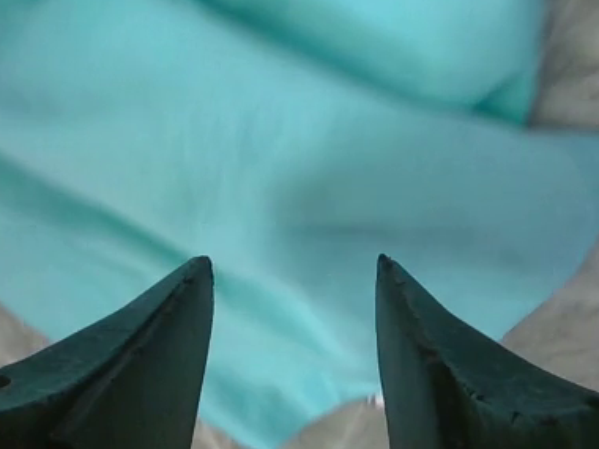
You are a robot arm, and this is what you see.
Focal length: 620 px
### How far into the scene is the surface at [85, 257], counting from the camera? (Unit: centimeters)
23.5 cm

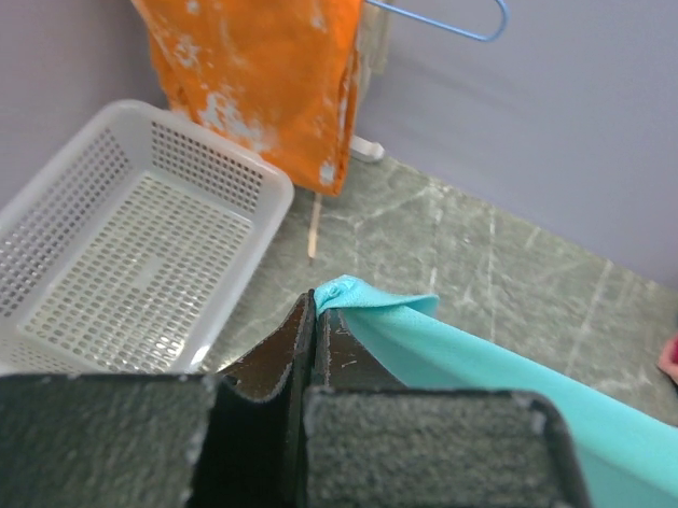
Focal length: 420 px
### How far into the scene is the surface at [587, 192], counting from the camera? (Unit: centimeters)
65.5 cm

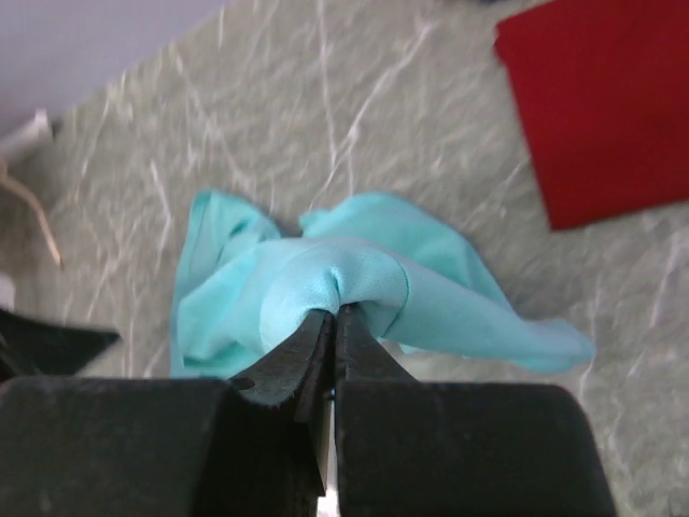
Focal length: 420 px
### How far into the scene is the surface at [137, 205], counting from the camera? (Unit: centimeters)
56.5 cm

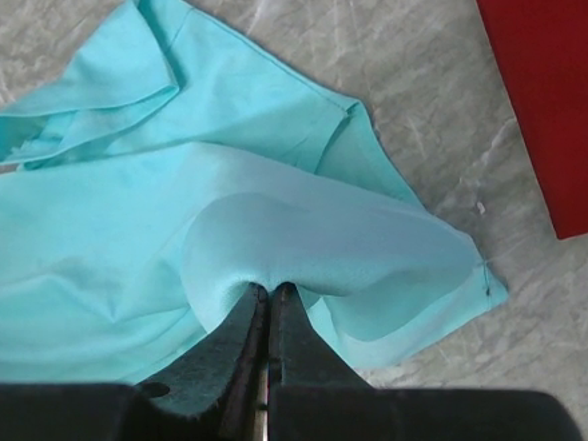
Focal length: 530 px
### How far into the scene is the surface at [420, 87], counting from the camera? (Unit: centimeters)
33.8 cm

